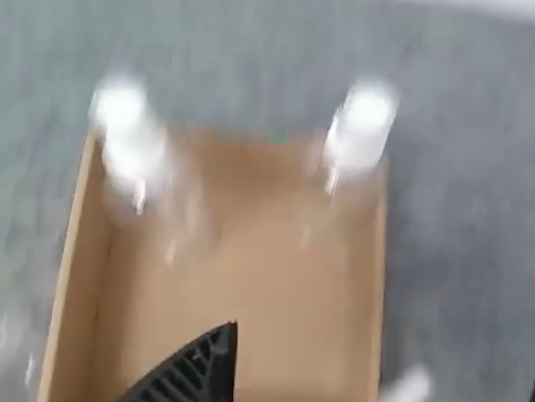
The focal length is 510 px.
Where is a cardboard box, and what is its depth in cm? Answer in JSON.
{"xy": [305, 306], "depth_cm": 30.5}
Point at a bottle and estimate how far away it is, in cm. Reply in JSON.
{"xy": [153, 179], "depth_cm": 19.6}
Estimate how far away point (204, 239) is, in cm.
31.0
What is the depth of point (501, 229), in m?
0.332
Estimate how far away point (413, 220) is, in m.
0.330
